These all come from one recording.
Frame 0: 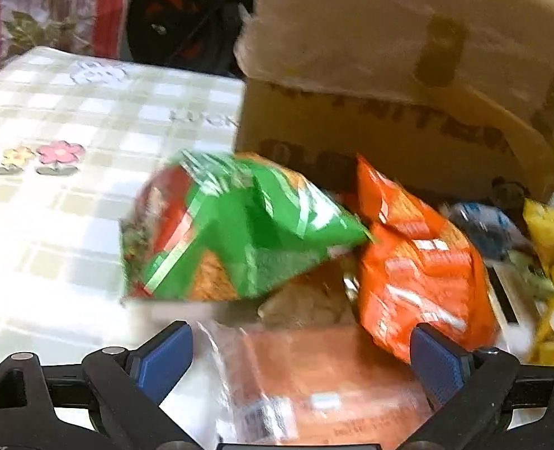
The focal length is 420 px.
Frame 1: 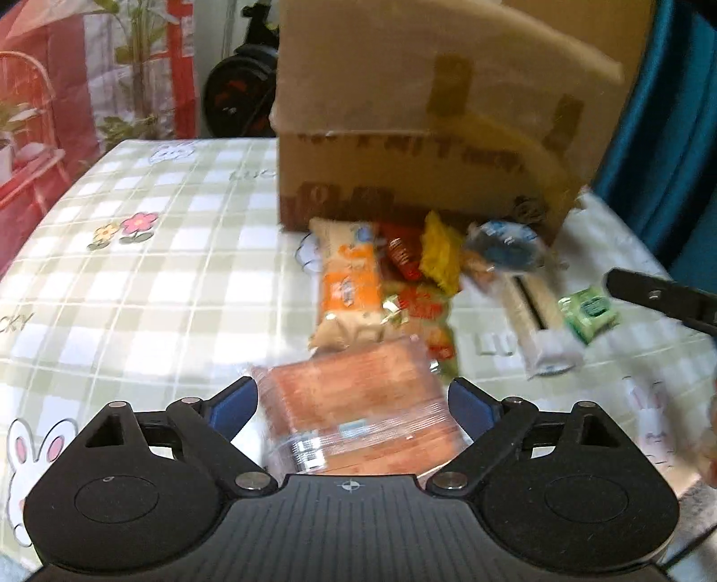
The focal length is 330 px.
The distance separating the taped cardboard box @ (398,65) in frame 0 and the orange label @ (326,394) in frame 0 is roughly 0.202 m.
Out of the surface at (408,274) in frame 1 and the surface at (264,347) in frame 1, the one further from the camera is the surface at (408,274) in frame 1.
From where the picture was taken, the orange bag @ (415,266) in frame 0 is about 0.209 m away.
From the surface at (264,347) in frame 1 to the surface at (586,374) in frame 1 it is 0.238 m.
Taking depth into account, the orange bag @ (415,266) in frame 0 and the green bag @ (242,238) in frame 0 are 0.090 m apart.
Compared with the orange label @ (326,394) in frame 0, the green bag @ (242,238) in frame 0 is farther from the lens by 0.034 m.
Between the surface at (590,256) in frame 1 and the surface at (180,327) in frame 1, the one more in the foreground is the surface at (180,327) in frame 1.
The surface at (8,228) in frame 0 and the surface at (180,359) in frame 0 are 0.212 m apart.
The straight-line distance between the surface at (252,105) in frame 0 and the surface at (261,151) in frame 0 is 0.037 m.
